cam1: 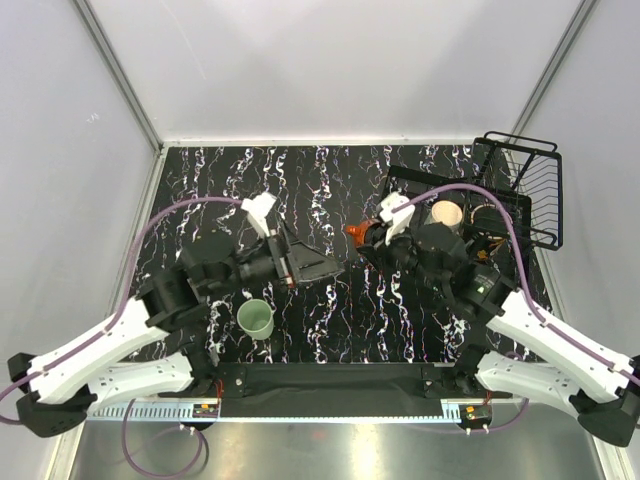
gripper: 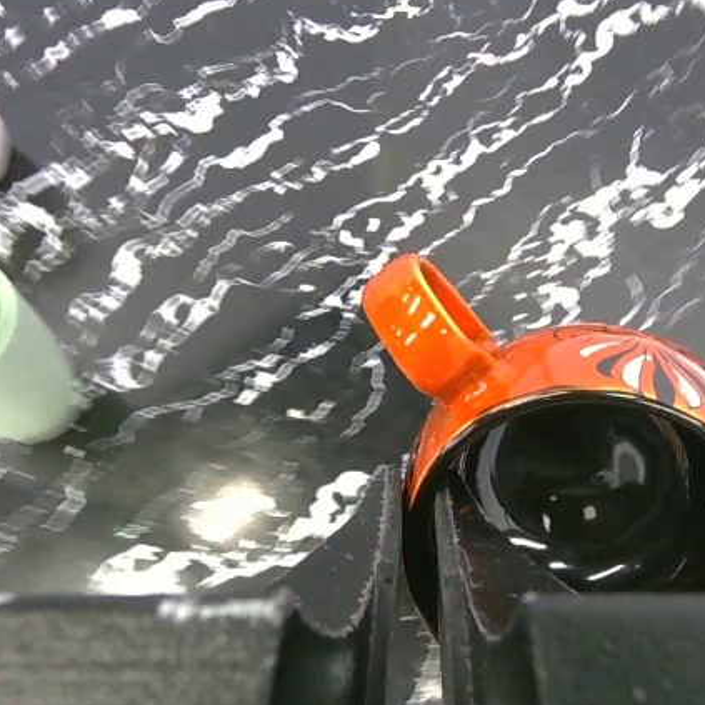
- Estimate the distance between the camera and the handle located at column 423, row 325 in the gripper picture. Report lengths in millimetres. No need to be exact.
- 121 mm.
